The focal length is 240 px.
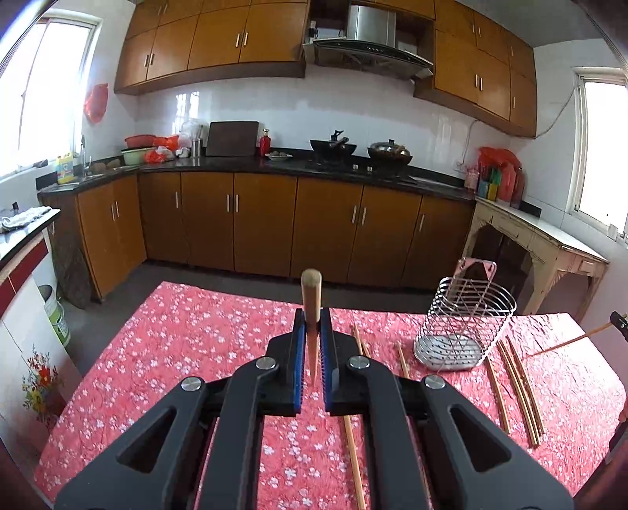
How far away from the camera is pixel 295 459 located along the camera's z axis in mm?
190

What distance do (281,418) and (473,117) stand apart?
2372mm

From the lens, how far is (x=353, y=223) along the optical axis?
1410mm

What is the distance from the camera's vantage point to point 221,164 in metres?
1.358

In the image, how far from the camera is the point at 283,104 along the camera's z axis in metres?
1.599

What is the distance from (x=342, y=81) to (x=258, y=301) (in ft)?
5.915

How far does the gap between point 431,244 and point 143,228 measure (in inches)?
79.63

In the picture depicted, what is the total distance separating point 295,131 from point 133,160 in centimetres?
134.2

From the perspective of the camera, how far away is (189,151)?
165.9cm

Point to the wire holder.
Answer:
[464,325]

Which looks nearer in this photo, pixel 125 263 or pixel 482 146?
pixel 125 263

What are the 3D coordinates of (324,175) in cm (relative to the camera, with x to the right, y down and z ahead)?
(6.1, -44.2, 129.2)

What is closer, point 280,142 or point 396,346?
point 396,346

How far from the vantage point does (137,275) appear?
4.508ft

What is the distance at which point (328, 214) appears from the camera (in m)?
1.391

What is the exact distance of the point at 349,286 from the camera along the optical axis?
1.649 metres

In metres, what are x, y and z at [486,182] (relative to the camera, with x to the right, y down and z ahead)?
(1.455, -0.610, 1.596)

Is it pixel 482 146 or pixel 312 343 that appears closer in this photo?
pixel 312 343
